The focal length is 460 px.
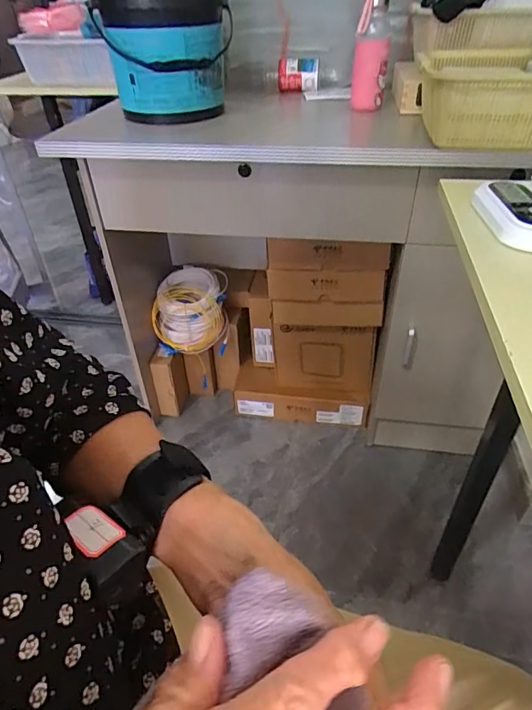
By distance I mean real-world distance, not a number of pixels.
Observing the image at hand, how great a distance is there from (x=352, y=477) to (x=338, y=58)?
3.286 ft

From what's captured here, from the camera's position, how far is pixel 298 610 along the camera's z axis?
187 millimetres

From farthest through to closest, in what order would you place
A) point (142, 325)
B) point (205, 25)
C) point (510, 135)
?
point (142, 325) → point (205, 25) → point (510, 135)

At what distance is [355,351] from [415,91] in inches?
22.40

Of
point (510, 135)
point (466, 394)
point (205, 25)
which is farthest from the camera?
point (466, 394)

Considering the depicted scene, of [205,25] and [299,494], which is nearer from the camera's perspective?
[205,25]

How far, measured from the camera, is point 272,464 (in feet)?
3.804

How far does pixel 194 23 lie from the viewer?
2.559 feet

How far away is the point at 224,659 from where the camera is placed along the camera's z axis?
18.7 cm

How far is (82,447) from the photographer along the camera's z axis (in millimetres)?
298

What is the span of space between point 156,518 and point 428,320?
76.4 centimetres

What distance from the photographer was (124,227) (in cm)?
88.3

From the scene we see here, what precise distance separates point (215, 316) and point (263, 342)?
6.75 inches

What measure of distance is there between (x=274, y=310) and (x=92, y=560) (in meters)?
0.871

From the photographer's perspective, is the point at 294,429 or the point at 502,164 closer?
the point at 502,164

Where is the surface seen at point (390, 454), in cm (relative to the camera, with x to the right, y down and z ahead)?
(32.3, 25.9, 117.9)

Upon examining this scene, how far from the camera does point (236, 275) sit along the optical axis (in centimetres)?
128.8

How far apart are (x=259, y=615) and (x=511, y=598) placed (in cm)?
97.2

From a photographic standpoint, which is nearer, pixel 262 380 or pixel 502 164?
pixel 502 164

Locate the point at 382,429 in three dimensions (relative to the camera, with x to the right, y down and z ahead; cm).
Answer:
(30.6, 19.5, 119.2)

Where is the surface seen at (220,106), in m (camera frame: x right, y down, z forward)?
(-0.091, -0.502, 0.920)

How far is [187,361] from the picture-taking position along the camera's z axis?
3.980ft

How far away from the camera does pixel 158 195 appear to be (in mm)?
843
